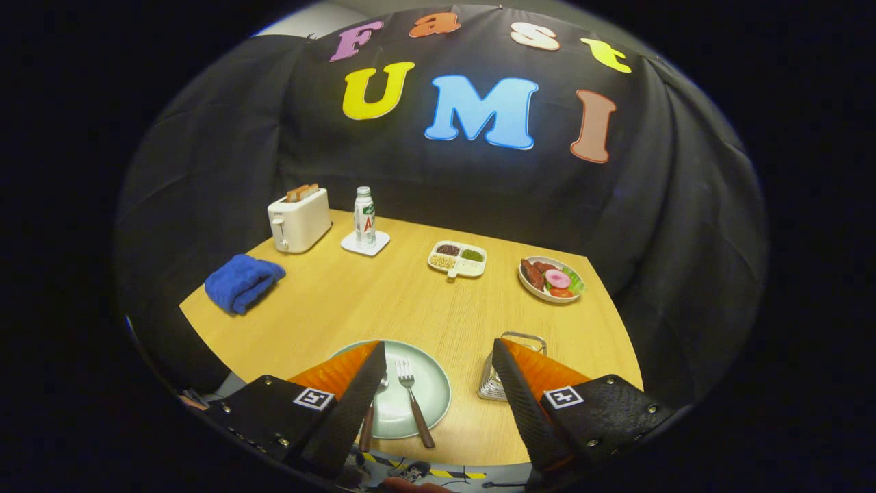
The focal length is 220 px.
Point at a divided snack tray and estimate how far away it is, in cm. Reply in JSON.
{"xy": [458, 259], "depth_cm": 58.9}
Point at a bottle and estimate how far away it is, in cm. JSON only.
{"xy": [365, 217], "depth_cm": 55.9}
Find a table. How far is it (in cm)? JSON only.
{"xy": [383, 308], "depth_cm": 42.5}
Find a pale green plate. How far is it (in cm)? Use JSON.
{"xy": [431, 390], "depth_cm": 26.7}
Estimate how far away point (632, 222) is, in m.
0.517
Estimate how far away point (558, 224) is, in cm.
62.3
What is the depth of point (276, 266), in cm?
43.1
